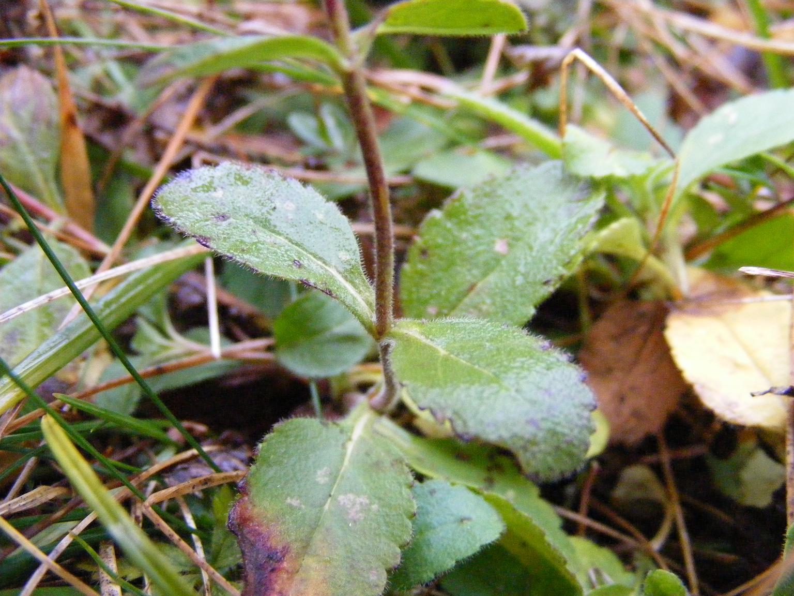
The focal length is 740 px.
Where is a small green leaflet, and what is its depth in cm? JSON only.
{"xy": [271, 229], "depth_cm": 7.1}
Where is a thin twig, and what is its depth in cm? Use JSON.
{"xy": [153, 181], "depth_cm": 10.1}
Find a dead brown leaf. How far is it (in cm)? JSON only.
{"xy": [632, 369], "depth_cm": 9.2}
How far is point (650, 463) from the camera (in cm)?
9.1
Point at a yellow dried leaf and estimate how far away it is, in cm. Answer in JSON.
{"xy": [733, 349], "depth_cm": 8.4}
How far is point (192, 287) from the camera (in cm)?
9.7
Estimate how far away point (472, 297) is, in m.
0.08
